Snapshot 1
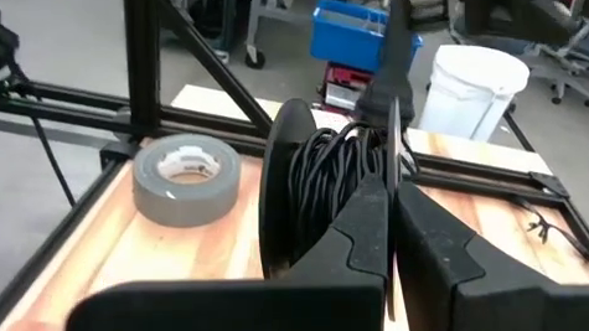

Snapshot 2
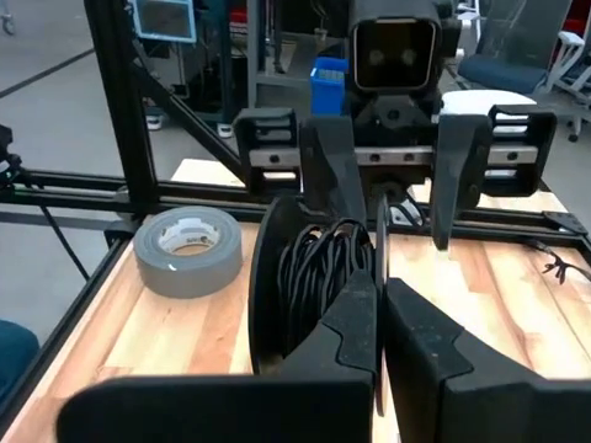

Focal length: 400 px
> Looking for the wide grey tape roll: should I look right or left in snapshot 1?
left
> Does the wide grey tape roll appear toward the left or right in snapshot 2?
left
